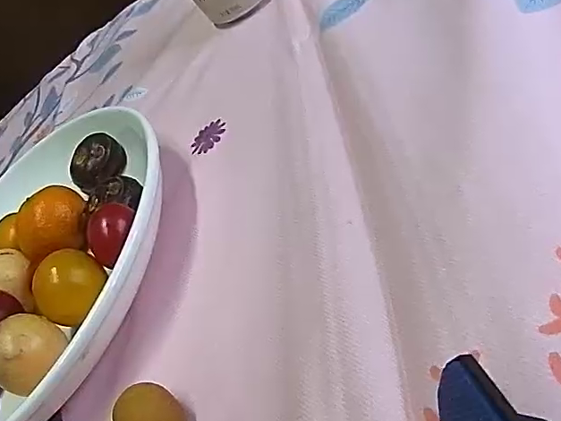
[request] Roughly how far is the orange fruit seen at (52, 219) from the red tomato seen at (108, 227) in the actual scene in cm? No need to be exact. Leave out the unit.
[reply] 6
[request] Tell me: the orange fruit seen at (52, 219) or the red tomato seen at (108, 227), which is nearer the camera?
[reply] red tomato
